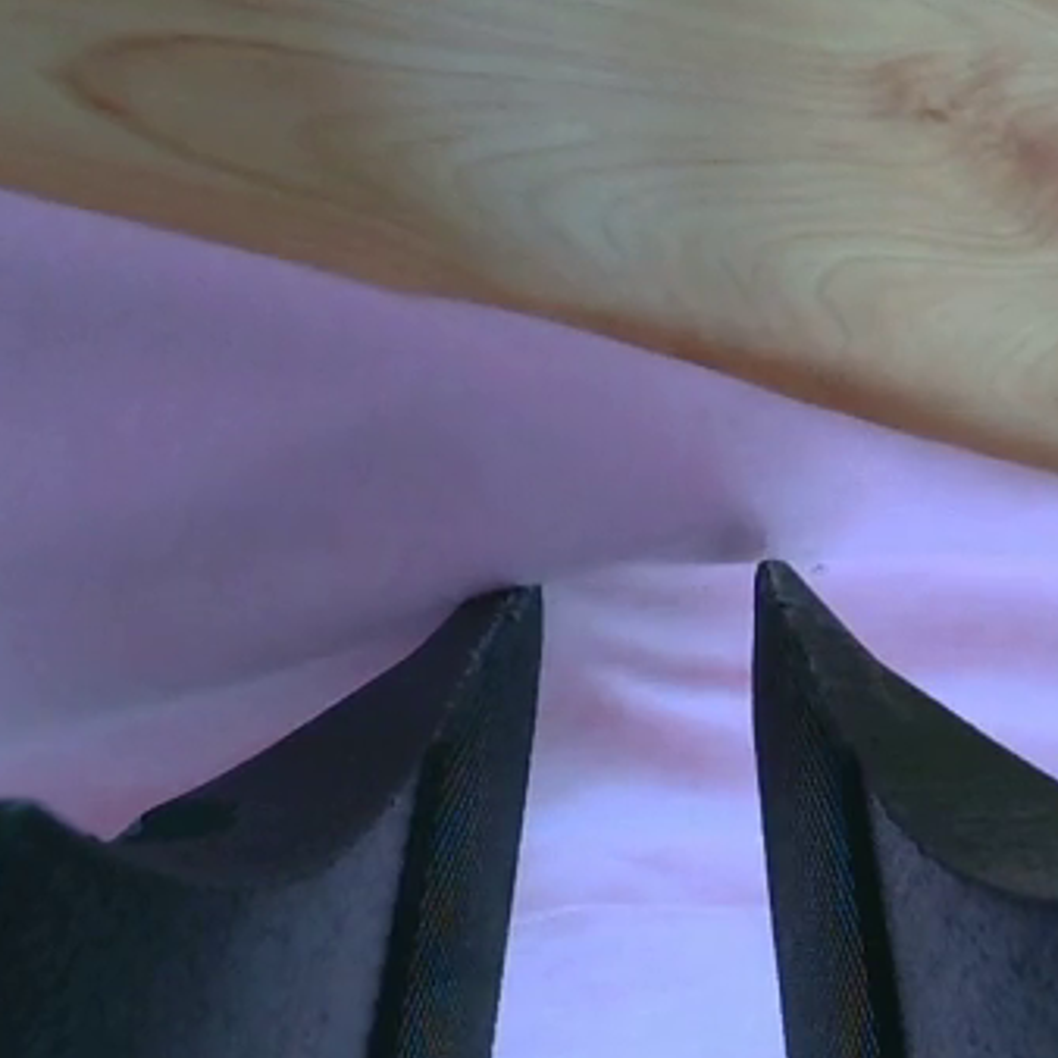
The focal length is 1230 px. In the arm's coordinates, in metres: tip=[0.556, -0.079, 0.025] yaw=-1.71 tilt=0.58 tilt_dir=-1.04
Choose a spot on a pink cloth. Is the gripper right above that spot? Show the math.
Pink cloth: pixel (35, 502)
Where the gripper would land: (612, 552)
Error right in the image ~ -0.062 m
Error up in the image ~ 0.025 m
Image right, in the arm's axes = (cos(yaw), sin(yaw)) = (cos(-1.71), sin(-1.71)) = (-0.139, -0.990)
Image up, in the arm's axes = (-sin(yaw), cos(yaw)) = (0.990, -0.139)
Move = error right * image right + error up * image up = -0.062 * (-0.139, -0.990) + 0.025 * (0.990, -0.139) = (0.033, 0.058) m
Target = tip + move = (0.556, -0.079) + (0.033, 0.058) = (0.589, -0.021) m
Distance to move = sqrt(0.033**2 + 0.058**2) = 0.067 m
Lined up (within 0.02 m)? 0.067 >= 0.02, so no
